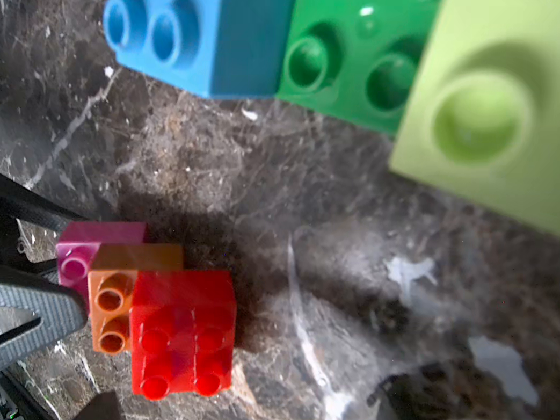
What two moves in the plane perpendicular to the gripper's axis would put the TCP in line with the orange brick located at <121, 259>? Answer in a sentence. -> The horizontal and vertical correction to target the orange brick located at <121, 259> is 1.7 inches to the left and 0.6 inches up.
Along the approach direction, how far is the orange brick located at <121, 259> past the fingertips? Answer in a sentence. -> Only counting the approach direction, the orange brick located at <121, 259> is forward of the fingertip plane by 1.6 inches.
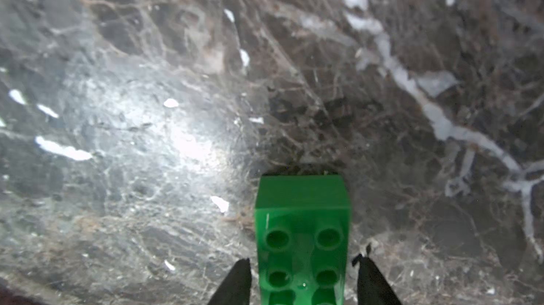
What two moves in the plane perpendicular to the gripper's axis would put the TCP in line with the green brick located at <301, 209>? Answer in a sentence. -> The horizontal and vertical correction to target the green brick located at <301, 209> is 0.0 inches to the right and 1.2 inches up.
